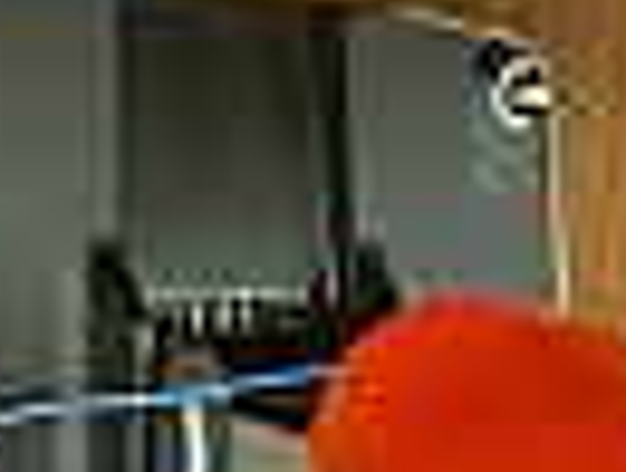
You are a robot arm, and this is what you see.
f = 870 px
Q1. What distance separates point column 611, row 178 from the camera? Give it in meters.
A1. 1.304

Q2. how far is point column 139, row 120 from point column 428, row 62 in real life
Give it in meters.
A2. 0.252

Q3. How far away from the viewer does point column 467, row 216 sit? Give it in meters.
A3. 0.738

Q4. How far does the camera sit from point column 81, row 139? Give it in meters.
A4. 0.534

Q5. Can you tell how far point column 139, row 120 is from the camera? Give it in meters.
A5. 0.586

